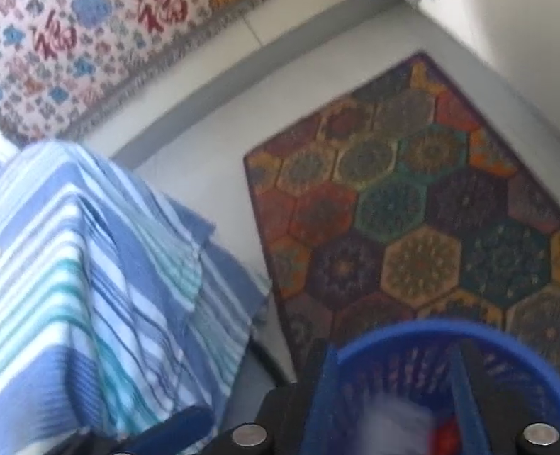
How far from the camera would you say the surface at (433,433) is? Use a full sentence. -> The photo places the surface at (433,433) at a depth of 45.9 centimetres.
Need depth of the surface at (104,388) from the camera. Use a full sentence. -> The distance between the lens and the surface at (104,388) is 27.2 centimetres.
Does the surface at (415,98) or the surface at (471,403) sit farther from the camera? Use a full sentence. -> Looking at the surface at (415,98) and the surface at (471,403), the one further back is the surface at (415,98).
